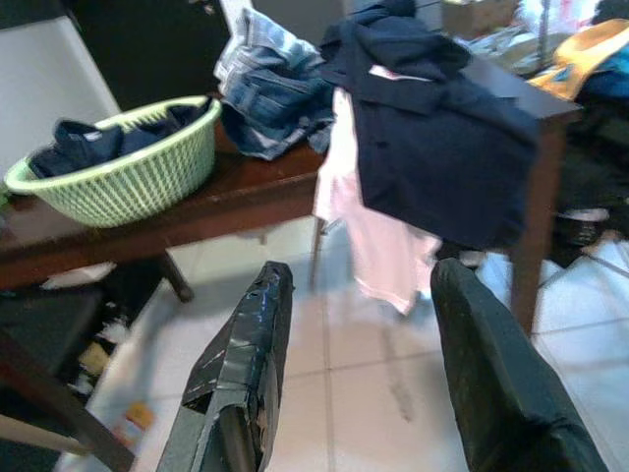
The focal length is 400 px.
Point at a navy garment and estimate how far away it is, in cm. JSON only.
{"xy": [448, 149], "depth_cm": 47.3}
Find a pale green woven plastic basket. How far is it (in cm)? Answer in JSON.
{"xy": [123, 191], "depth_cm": 51.5}
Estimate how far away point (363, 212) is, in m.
0.520
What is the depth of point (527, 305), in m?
0.680
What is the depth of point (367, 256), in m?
0.562
